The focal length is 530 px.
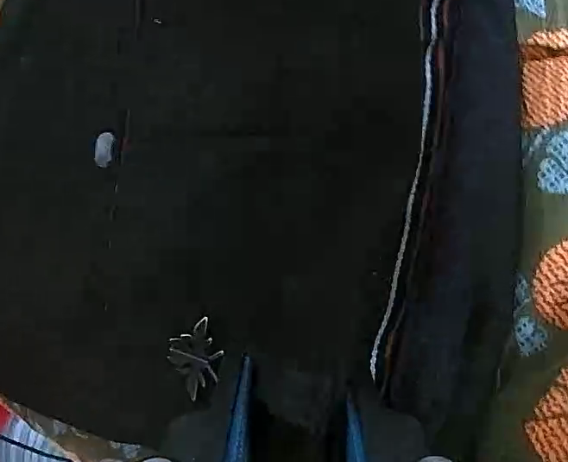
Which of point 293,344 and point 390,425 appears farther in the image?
point 293,344

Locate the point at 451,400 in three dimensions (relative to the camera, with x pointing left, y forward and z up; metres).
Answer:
(-0.039, 0.115, -0.039)

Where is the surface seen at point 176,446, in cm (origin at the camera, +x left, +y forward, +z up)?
(1.9, 8.9, -3.9)

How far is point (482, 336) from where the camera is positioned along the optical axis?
4.62 inches

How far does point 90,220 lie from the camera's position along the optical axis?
0.194 metres

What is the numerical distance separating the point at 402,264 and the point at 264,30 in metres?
0.089

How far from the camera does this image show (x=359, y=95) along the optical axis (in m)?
0.136

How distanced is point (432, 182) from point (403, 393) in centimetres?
5.0

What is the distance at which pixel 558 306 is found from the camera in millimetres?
113

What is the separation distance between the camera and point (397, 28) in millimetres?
131

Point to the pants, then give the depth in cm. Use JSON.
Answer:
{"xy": [196, 116], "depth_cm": 17.3}

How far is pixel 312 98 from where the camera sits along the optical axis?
0.479 ft

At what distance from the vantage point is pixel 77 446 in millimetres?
203

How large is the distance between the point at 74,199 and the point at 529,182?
167mm

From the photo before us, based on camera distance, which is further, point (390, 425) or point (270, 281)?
point (270, 281)

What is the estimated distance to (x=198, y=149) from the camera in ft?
0.554

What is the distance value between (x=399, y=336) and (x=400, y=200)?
32mm

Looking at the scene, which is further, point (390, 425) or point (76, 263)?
point (76, 263)
